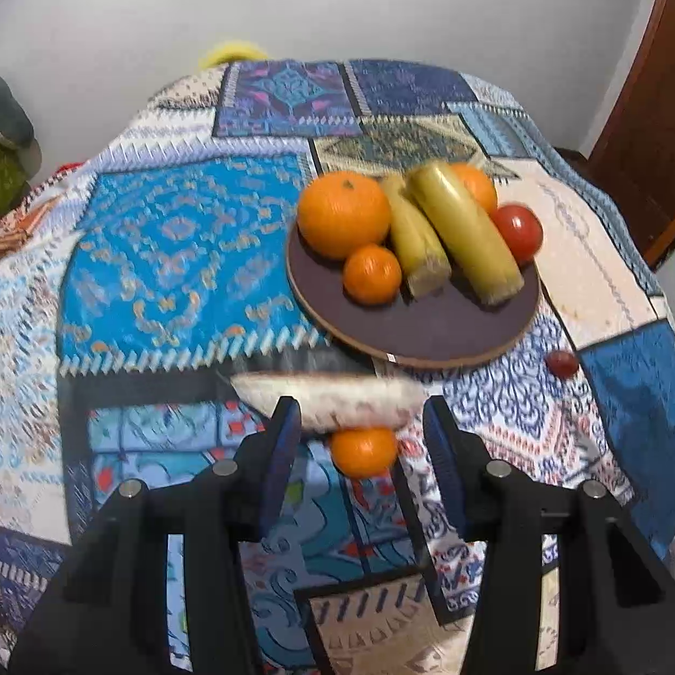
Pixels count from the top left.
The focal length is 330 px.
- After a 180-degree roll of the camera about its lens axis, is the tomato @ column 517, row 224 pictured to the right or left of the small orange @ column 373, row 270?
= left
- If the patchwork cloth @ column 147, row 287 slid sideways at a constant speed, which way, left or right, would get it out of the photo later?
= right
